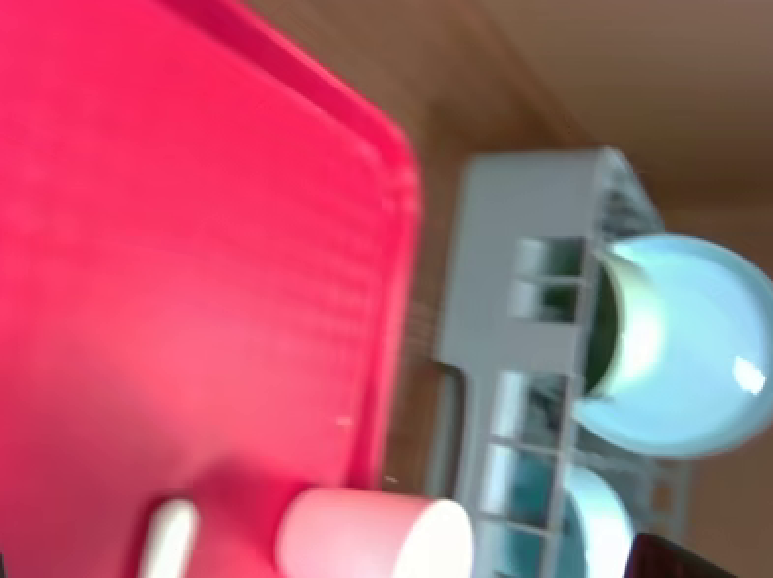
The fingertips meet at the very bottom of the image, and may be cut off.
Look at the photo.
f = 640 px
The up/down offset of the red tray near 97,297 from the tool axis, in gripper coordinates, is 2.5 cm down.
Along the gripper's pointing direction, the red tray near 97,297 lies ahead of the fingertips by 16.6 cm.
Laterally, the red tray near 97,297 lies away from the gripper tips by 8.9 cm left.
